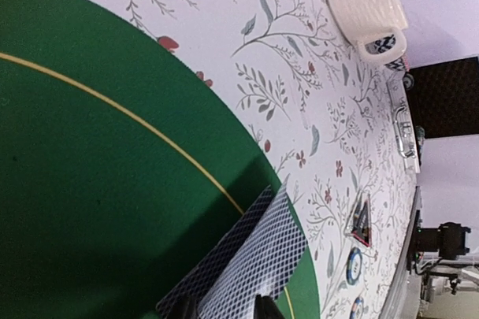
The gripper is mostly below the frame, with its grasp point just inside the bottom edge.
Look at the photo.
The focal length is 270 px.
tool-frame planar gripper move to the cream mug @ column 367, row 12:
16.6cm right / 14.9cm up.
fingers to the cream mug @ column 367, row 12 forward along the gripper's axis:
24.0cm.
